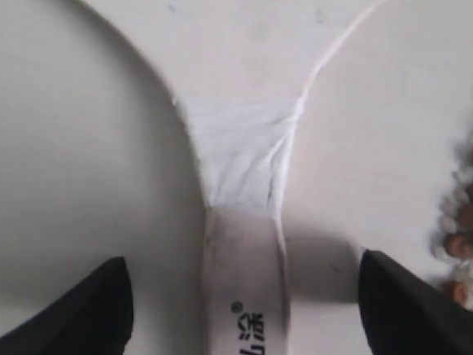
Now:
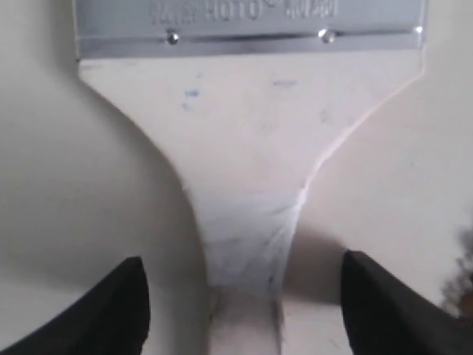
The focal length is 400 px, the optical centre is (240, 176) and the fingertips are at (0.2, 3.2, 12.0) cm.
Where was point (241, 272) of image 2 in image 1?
[239, 189]
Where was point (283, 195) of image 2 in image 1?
[280, 104]
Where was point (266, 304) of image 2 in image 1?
[266, 223]
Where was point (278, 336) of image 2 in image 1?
[279, 255]
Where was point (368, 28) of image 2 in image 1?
out of view
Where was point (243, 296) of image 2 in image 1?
[242, 216]
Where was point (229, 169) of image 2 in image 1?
[221, 77]
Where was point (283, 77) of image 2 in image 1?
out of view
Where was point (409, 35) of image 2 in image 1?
out of view
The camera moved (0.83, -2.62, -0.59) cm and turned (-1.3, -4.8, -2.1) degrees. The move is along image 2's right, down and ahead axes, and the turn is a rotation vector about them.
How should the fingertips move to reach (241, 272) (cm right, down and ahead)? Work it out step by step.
In image 1: (239, 189)
Lens distortion: small
With the camera's turn undone = (239, 189) rotated by (1.3, 4.8, 2.1) degrees = (272, 181)
Shift in y = 181 - 272 = -91 px
Pixels from centre = 181 - 176 = 5 px
Depth = (focal length * move down - pixels from centre * move ahead) / shift = (400 * (-2.62) - 5 * (-0.59)) / (-91) = (-1048 - (-2.95)) / (-91) = -1045.05 / (-91) = 11.5 cm
Right of the camera = (x - centre x) * depth / focal length = (241 - 240) * 11.5 / 400 = 0.0 cm
Down from the camera = (y - centre y) * depth / focal length = (272 - 176) * 11.5 / 400 = 2.8 cm
Offset = (right, down, depth) - fingertips = (0.0, 2.8, 11.5) - (0.2, 3.2, 12.0) = (-0.2, -0.4, -0.5) cm
Between the fingers? yes
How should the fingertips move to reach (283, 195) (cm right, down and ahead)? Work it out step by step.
In image 1: (280, 104)
Lens distortion: small
With the camera's turn undone = (280, 104) rotated by (1.3, 4.8, 2.1) degrees = (317, 96)
Shift in y = 96 - 195 = -99 px
Pixels from centre = 96 - 176 = -80 px
Depth = (focal length * move down - pixels from centre * move ahead) / shift = (400 * (-2.62) - (-80) * (-0.59)) / (-99) = (-1048 - 47.2) / (-99) = -1095.2 / (-99) = 11.1 cm
Right of the camera = (x - centre x) * depth / focal length = (283 - 240) * 11.1 / 400 = 1.2 cm
Down from the camera = (y - centre y) * depth / focal length = (195 - 176) * 11.1 / 400 = 0.5 cm
Offset = (right, down, depth) - fingertips = (1.2, 0.5, 11.1) - (0.2, 3.2, 12.0) = (1.0, -2.7, -0.9) cm
Between the fingers? no
